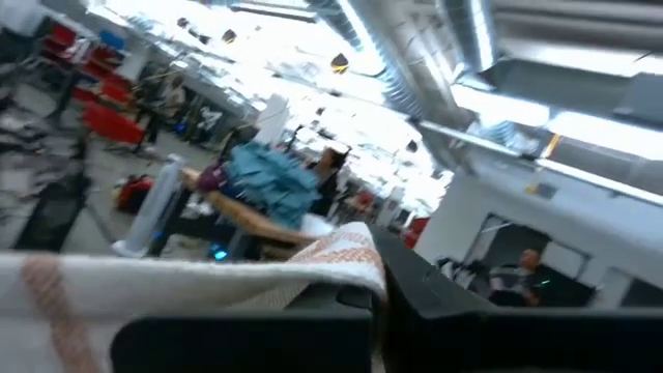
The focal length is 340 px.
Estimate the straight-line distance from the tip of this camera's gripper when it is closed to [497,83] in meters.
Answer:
2.926

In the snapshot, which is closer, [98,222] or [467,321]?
[467,321]

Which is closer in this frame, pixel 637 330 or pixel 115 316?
pixel 637 330

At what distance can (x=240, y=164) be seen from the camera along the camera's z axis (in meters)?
1.807

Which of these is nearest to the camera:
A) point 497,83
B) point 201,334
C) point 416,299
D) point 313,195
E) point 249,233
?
point 201,334

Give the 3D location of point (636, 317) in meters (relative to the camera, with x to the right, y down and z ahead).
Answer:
(0.032, 0.013, 0.034)

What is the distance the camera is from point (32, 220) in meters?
2.049

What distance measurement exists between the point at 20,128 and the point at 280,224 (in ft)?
4.567

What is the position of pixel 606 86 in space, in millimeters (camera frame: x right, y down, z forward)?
(1825, -658, 2192)

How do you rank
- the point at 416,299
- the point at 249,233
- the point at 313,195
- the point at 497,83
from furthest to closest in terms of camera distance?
1. the point at 497,83
2. the point at 313,195
3. the point at 249,233
4. the point at 416,299

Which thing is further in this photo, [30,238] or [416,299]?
[30,238]

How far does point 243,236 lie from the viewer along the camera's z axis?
1.600 m

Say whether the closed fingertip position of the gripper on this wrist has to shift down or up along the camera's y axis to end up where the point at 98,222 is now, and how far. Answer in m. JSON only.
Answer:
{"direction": "down", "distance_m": 0.297}

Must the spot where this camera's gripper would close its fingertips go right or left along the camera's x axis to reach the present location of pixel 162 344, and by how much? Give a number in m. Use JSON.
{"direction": "left", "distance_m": 0.028}

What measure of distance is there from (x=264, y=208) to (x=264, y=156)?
11.23 inches

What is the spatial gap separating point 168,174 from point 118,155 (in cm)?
274.6

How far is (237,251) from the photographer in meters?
1.607

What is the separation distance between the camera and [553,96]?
2.352m

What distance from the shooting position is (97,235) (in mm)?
2762

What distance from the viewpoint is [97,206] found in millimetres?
3235

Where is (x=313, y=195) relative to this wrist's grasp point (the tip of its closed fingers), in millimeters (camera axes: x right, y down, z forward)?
(-107, 34, 1932)

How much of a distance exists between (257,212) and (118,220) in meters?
2.146

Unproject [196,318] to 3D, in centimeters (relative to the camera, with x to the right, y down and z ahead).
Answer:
(-1.4, 1.4, 3.5)

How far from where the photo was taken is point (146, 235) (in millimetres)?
2762

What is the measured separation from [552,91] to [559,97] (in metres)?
0.070

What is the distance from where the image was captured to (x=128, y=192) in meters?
3.370

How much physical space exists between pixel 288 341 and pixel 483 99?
10.304 feet
